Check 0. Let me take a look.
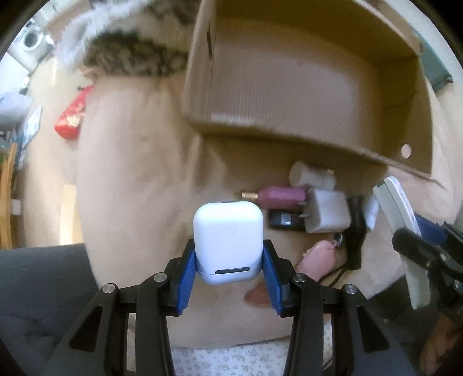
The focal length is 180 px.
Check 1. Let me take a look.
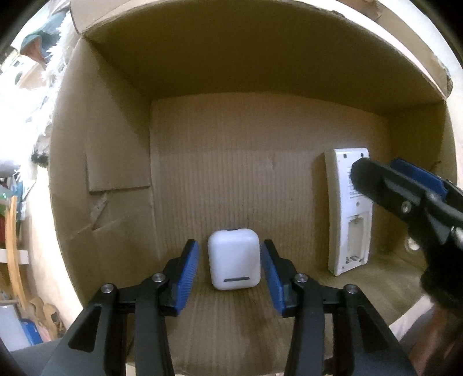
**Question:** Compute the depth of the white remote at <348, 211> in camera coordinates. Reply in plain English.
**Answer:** Looks like 117 mm.

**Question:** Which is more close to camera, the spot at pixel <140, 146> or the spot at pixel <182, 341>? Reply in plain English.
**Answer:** That's the spot at pixel <182, 341>.

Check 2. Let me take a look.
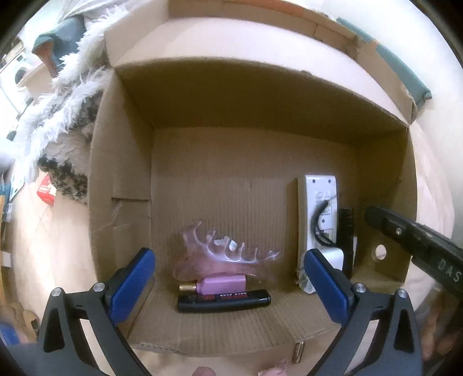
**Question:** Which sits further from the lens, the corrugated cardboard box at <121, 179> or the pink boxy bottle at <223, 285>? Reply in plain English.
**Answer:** The pink boxy bottle is the farther one.

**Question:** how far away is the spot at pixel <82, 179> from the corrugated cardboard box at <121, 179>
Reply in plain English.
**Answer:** Roughly 115 mm in a straight line.

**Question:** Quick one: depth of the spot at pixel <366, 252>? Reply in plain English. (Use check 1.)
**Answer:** Roughly 122 mm from the viewpoint.

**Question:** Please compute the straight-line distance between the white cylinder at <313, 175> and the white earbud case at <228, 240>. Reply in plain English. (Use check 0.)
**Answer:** Estimated: 109 mm.

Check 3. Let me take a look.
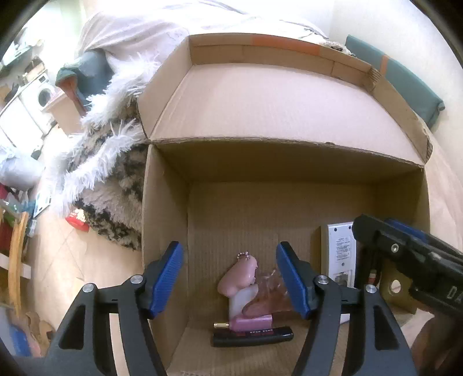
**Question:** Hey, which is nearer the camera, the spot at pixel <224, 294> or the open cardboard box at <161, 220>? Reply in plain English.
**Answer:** Looks like the open cardboard box at <161, 220>.

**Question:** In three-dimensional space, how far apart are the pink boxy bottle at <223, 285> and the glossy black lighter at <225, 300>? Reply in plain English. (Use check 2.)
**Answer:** About 16 mm.

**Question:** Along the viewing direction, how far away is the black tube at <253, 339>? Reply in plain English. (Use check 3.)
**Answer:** About 131 mm.

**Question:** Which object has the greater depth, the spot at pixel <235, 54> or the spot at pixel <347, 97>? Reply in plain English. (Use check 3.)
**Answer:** The spot at pixel <235, 54> is farther.

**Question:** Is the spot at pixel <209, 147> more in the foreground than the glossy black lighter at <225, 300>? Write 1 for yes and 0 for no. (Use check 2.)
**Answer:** 0

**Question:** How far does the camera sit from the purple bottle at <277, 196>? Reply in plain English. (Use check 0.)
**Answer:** Maybe 150 mm.

